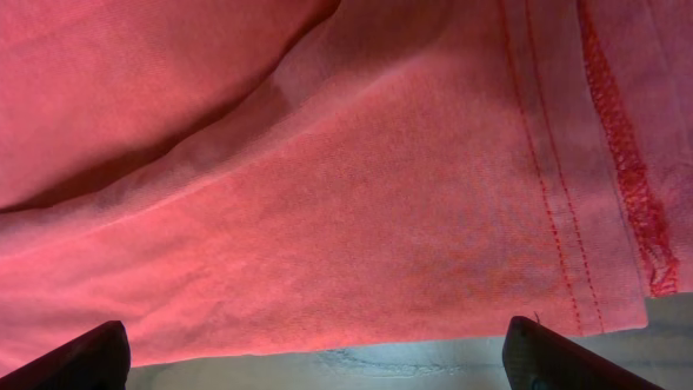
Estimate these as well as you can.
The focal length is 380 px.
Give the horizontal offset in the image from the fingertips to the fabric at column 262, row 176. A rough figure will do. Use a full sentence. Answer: In the left-right direction, the fabric at column 262, row 176 is displaced from the claw by 2 centimetres left.
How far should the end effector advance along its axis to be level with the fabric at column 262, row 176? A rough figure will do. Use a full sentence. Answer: The fabric at column 262, row 176 lies ahead of the gripper tips, along the gripper axis, by 7 centimetres.
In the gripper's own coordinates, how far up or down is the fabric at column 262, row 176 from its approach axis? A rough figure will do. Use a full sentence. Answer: The up/down move of the end effector in its own frame that lines it up with the fabric at column 262, row 176 is 2 centimetres up.
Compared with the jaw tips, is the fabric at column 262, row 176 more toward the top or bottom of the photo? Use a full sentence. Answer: The fabric at column 262, row 176 is closer to the top edge than the jaw tips.
